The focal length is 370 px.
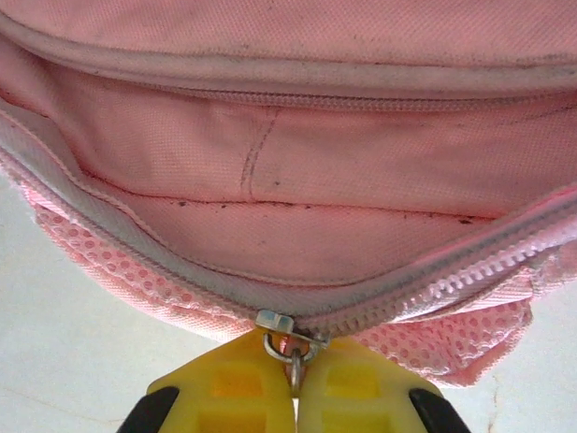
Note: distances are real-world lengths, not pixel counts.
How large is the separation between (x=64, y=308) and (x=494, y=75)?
8.42 inches

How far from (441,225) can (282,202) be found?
1.78 inches

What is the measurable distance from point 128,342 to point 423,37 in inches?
7.43

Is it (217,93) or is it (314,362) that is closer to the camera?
(314,362)

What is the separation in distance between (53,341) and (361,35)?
21.1 cm

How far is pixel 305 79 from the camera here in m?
0.094

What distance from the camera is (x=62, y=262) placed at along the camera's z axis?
0.188 meters

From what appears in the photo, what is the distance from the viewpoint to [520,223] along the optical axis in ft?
0.276

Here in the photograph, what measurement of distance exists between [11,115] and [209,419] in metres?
0.091

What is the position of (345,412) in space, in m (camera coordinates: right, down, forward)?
(0.010, 0.035, 0.066)

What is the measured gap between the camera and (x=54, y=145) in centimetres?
10.2

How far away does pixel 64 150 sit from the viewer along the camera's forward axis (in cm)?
10.4

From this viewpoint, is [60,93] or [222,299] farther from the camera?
[60,93]

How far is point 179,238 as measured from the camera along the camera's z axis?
105 mm

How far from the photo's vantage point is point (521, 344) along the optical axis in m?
0.165

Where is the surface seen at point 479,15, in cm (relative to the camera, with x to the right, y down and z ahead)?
(4.5, -4.8, 8.6)

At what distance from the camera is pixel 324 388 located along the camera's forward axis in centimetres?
7.4

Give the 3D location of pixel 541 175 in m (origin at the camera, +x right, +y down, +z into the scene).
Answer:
(0.068, -0.011, 0.098)

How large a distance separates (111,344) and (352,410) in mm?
166

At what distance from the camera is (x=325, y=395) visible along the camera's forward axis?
72mm
